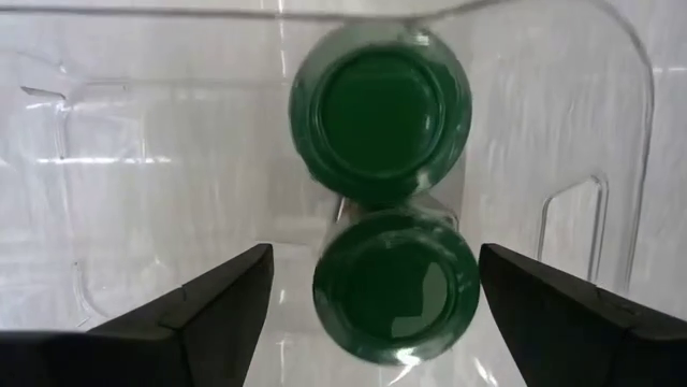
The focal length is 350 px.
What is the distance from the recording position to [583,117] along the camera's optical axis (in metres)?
0.189

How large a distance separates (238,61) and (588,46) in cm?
18.6

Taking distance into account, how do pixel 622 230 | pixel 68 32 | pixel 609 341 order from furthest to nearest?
pixel 622 230
pixel 68 32
pixel 609 341

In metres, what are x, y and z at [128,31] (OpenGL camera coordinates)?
(-0.114, 0.087, -0.180)

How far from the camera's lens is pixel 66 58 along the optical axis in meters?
0.182

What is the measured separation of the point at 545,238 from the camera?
0.202m

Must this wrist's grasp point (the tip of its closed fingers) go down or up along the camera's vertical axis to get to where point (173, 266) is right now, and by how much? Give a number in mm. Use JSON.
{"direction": "down", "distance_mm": 22}

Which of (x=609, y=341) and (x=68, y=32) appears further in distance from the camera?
(x=68, y=32)

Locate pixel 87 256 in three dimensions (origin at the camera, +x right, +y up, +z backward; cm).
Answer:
(-15.2, -3.5, -20.2)

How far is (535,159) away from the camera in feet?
0.634

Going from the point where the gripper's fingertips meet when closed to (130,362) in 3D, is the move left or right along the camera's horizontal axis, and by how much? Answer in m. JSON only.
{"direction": "left", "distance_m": 0.040}

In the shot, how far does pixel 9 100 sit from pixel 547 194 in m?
0.302

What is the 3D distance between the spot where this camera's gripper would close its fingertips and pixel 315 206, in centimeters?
9.3

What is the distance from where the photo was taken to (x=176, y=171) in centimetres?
19.3

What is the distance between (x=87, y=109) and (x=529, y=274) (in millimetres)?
222

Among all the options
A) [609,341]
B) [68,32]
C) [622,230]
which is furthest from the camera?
[622,230]

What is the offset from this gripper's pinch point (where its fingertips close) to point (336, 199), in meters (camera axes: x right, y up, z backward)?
(-0.016, 0.018, -0.088)

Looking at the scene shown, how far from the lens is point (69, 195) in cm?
19.5

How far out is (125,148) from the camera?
0.191m

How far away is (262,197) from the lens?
19.6 cm

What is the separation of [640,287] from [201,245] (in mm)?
263

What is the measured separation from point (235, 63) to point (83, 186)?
0.366 ft

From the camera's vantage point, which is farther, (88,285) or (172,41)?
(88,285)

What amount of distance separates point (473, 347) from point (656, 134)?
16.0cm

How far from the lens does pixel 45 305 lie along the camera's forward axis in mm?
207

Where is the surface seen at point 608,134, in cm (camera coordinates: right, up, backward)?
(14.5, 3.4, -19.1)
